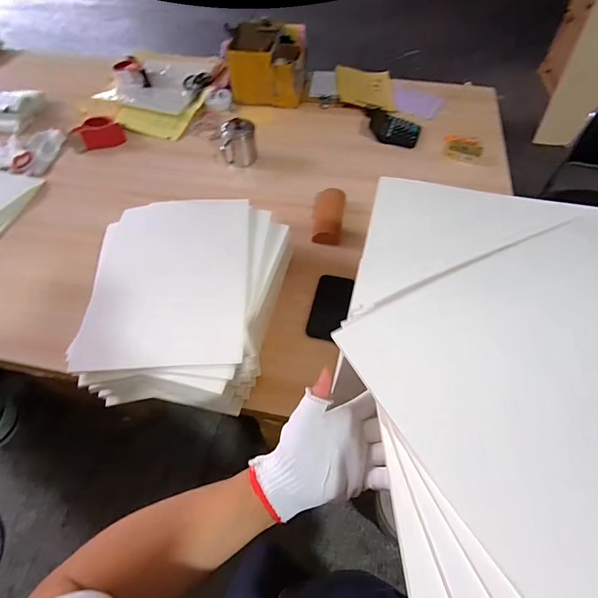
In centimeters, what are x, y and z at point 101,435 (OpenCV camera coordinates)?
(-78.2, 54.2, 152.6)

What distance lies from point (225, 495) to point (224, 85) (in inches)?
51.06

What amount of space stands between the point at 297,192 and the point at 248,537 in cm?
92.3

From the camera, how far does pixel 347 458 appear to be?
0.37 metres

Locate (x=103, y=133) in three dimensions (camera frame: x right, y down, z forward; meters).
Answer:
(-0.575, -0.487, 1.130)

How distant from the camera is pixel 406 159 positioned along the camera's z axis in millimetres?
1083

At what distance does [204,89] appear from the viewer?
1288mm

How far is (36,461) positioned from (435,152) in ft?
5.90

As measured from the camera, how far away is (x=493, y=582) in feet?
0.83

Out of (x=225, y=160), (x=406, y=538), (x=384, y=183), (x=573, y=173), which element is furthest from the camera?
(x=573, y=173)

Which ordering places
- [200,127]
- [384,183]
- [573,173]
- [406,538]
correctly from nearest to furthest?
[406,538] → [384,183] → [200,127] → [573,173]

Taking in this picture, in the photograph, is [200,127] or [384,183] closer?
[384,183]

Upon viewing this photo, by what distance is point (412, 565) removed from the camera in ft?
0.90

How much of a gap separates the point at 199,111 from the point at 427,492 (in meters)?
1.26

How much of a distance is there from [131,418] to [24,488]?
39.3 centimetres

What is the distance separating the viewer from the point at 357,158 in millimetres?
1107

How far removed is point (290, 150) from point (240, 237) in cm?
53.1

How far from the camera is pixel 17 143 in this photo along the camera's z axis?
1.12m

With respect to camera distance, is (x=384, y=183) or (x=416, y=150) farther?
(x=416, y=150)

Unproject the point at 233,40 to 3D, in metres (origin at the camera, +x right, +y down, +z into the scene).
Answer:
(-0.201, -0.798, 1.185)

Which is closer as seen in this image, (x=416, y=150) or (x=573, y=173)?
(x=416, y=150)

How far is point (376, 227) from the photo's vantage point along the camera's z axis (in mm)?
482

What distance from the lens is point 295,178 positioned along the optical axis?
112.3 centimetres
